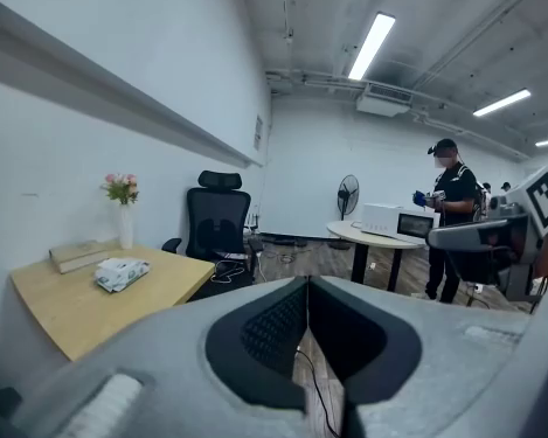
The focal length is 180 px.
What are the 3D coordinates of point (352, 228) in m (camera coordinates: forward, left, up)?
(1.592, -0.744, -0.106)

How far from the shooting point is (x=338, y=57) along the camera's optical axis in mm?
1934

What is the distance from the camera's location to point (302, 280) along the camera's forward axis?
10.5 cm

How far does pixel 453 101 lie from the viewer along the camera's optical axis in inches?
81.80

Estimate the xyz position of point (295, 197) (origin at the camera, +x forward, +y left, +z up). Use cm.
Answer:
(355.4, -42.0, 42.5)

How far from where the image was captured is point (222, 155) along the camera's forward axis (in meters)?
2.018

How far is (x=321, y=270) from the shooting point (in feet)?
7.822

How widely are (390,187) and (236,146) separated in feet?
10.465

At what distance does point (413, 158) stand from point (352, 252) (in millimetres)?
2554

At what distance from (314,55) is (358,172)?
7.761ft

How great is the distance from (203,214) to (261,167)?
2.210 m

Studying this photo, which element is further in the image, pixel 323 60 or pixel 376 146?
pixel 376 146

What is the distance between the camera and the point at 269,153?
11.423 ft

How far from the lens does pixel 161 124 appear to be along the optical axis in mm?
1014

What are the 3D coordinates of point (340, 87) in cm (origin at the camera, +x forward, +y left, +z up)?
(255.4, -116.7, 246.2)

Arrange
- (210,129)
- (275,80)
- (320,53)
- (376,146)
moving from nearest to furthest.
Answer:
1. (210,129)
2. (320,53)
3. (275,80)
4. (376,146)

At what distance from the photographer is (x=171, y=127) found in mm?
1110

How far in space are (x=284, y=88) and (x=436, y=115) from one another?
11.587ft

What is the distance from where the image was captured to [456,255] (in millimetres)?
159

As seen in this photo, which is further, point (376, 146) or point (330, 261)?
point (376, 146)

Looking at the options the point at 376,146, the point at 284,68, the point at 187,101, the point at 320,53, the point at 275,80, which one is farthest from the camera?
the point at 376,146

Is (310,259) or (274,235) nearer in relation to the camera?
(310,259)

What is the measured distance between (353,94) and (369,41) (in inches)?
75.67
